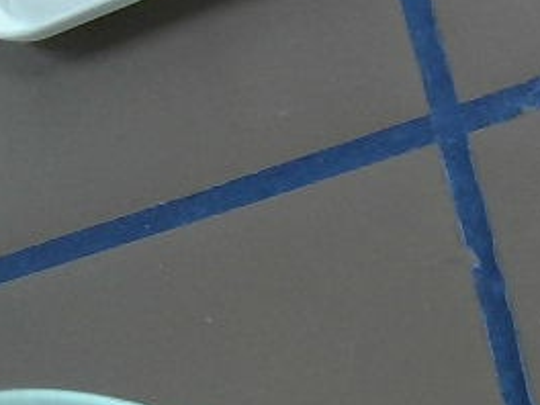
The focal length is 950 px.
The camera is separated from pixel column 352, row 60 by 32.3 centimetres.
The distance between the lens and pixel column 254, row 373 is 32.5 centimetres.
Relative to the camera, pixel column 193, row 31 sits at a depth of 35.0 centimetres.
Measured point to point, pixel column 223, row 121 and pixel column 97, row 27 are 6.5 centimetres apart.
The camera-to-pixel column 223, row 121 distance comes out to 34.1 centimetres.
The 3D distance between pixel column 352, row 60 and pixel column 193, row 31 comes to 6.2 centimetres.
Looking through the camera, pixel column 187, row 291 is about 33.9 centimetres away.
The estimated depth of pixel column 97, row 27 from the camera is 36.8 centimetres.
